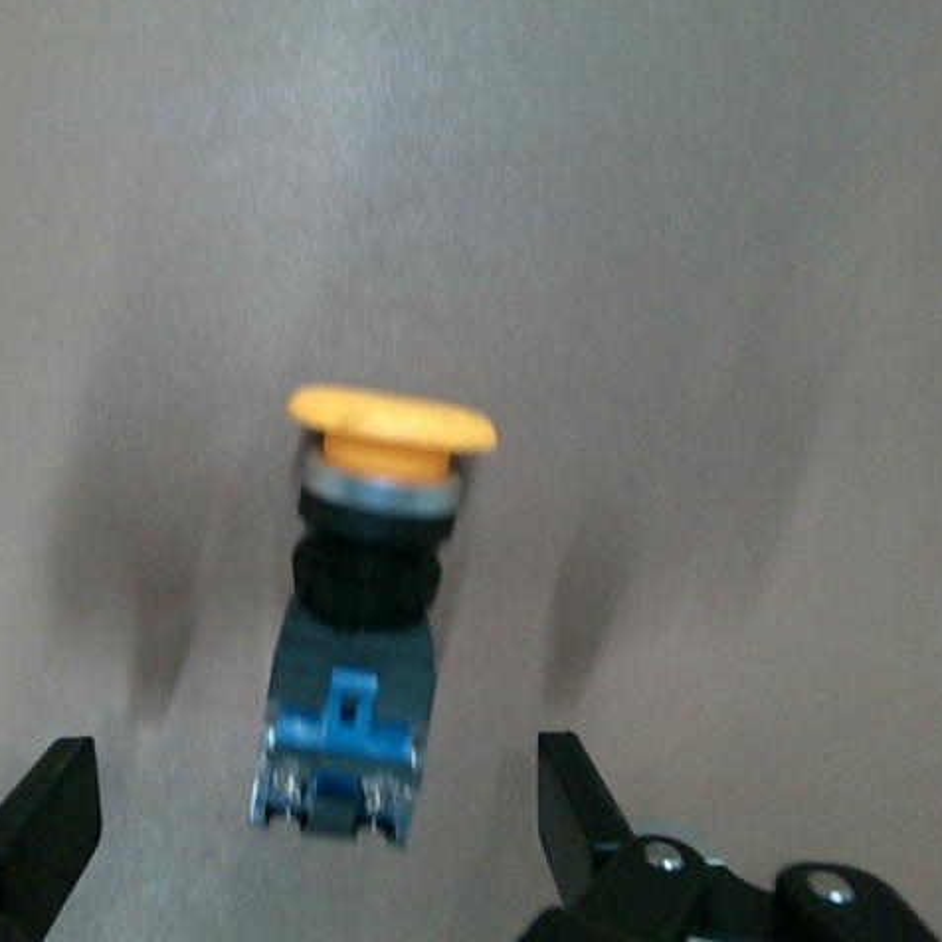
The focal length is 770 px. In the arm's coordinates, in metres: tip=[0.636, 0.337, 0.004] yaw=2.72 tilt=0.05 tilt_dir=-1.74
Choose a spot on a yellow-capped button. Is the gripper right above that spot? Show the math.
Yellow-capped button: pixel (361, 616)
Going straight down, the gripper lands at: (318, 749)
Error right in the picture ≈ 0.010 m
Error up in the picture ≈ 0.035 m
Picture right, in the arm's axes = (cos(yaw), sin(yaw)) = (cos(2.72), sin(2.72)) = (-0.912, 0.409)
Picture up, in the arm's axes = (-sin(yaw), cos(yaw)) = (-0.409, -0.912)
Move = error right × picture right + error up × picture up = 0.010 × (-0.912, 0.409) + 0.035 × (-0.409, -0.912) = (-0.023, -0.028) m
Goal = tip + move = (0.636, 0.337) + (-0.023, -0.028) = (0.613, 0.309) m
Length of the move = √((-0.023)² + (-0.028)²) = 0.036 m
Lined up (within 0.02 m)? 0.036 ≥ 0.02, so no
